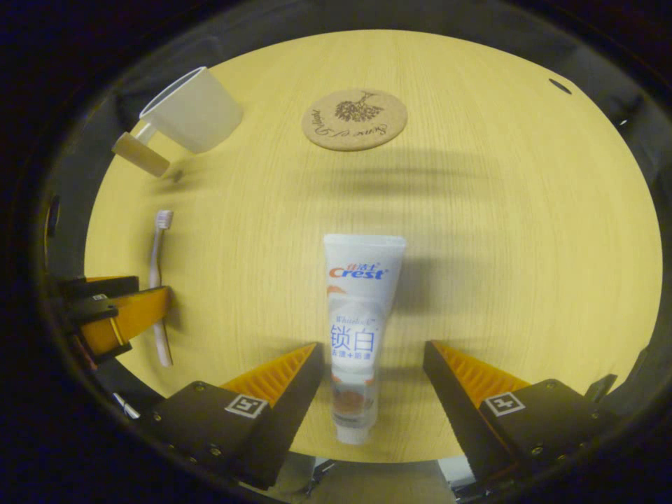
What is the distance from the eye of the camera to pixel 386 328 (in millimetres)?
130

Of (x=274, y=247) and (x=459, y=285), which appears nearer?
(x=459, y=285)

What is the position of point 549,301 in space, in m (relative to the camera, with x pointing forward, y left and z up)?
(0.116, -0.171, -0.046)

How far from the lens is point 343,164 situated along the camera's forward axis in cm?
17.1

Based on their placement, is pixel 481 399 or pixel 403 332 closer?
pixel 481 399

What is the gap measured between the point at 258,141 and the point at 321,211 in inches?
4.80

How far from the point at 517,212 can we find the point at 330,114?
19.7 cm

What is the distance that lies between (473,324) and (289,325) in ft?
0.44

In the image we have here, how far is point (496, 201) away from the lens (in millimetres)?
140

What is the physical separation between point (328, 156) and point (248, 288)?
5.43 inches

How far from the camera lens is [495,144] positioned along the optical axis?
148 millimetres

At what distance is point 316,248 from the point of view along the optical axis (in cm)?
16.3

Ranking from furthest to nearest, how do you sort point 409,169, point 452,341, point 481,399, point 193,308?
point 193,308, point 409,169, point 452,341, point 481,399

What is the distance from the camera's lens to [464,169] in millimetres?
150

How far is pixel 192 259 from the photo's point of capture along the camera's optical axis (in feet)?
0.62

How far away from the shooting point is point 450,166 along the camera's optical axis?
0.15 metres

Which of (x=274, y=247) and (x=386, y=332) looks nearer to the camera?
(x=386, y=332)

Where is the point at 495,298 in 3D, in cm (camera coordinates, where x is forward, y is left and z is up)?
(12.9, -11.3, -3.8)

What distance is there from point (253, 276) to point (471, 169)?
0.20 meters

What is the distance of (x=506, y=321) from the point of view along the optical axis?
12.3cm

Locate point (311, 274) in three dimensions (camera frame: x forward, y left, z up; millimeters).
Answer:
(160, 18, -18)

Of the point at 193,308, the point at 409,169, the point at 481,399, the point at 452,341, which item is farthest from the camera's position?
the point at 193,308

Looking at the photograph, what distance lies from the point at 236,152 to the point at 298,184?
100 mm
